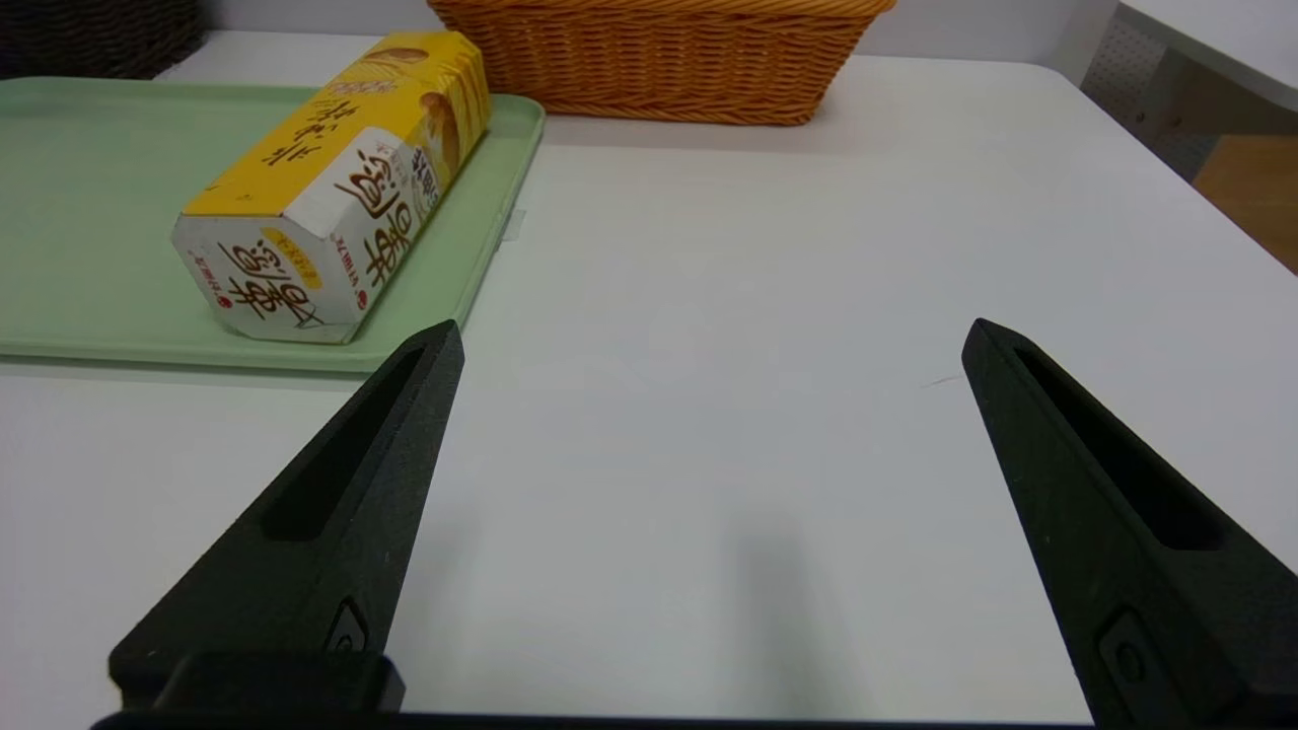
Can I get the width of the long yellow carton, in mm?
76
